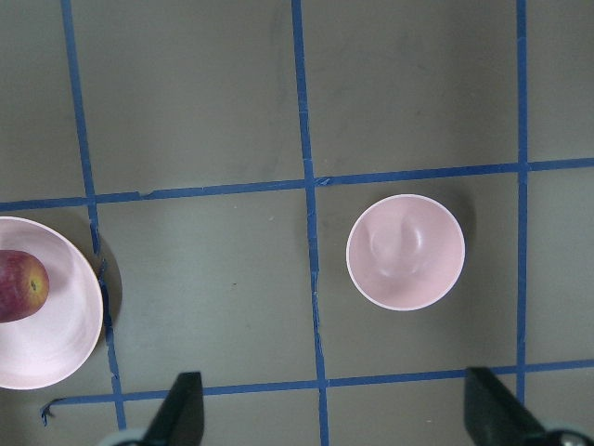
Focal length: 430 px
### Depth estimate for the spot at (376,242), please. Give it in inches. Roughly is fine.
About 19 inches

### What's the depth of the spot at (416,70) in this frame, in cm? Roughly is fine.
About 46 centimeters

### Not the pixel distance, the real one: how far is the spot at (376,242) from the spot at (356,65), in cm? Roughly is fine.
About 19 centimeters

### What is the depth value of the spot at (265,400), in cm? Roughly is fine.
About 51 centimeters

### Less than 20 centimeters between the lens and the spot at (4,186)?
No

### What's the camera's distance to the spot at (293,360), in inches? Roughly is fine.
About 20 inches

